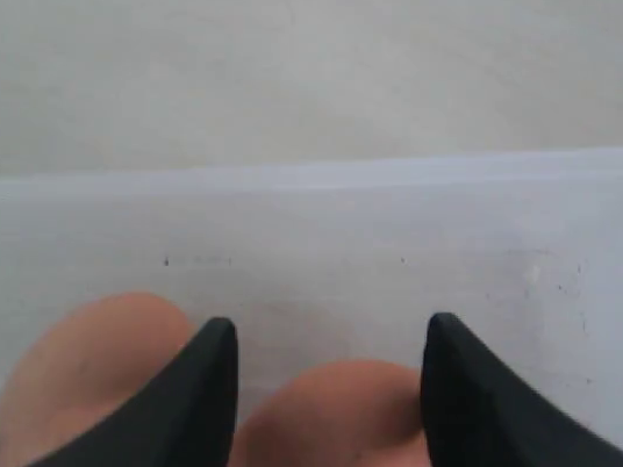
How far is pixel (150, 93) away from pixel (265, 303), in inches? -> They're about 3.5 inches apart.
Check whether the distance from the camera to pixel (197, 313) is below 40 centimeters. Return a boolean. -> true
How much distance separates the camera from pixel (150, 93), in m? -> 0.203 meters.
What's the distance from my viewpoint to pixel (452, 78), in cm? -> It's 18.5 centimeters away.
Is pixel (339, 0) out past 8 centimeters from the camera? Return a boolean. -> true
